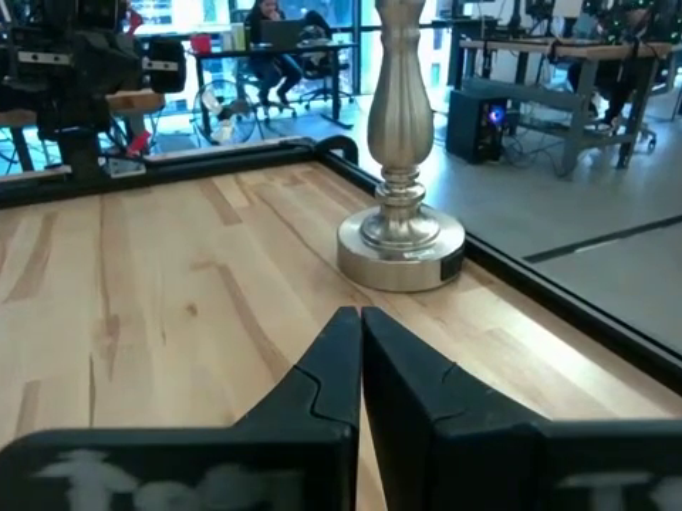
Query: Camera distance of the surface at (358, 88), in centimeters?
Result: approximately 488.4 centimeters
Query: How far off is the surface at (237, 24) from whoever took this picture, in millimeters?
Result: approximately 3896 millimeters
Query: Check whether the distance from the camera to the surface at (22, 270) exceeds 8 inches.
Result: yep
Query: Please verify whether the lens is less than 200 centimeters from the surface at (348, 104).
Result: nope
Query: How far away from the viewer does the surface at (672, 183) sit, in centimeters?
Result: approximately 301.1 centimeters
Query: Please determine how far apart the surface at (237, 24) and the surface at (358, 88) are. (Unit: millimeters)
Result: approximately 1471 millimeters
